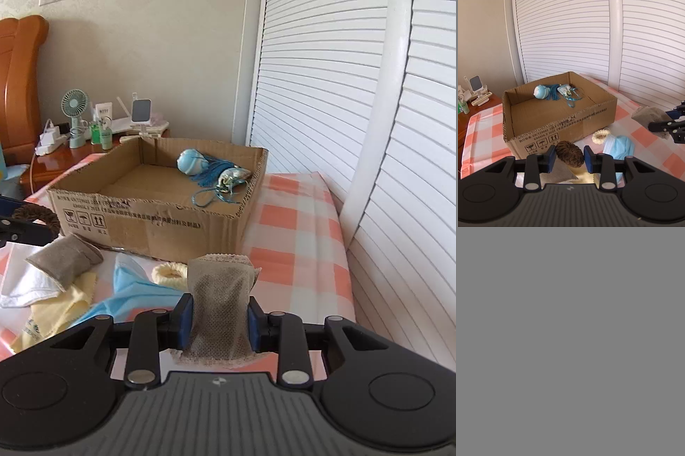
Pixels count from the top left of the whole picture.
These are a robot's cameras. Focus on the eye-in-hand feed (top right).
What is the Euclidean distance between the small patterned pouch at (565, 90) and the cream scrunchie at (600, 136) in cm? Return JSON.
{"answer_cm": 19.8}
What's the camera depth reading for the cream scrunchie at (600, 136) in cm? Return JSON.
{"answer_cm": 28.2}
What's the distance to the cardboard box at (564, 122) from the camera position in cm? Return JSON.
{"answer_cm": 23.3}
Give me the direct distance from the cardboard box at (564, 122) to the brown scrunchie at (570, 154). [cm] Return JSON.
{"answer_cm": 11.3}
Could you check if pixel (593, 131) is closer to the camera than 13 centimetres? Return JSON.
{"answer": false}
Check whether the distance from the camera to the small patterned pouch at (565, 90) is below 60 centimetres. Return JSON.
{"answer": true}
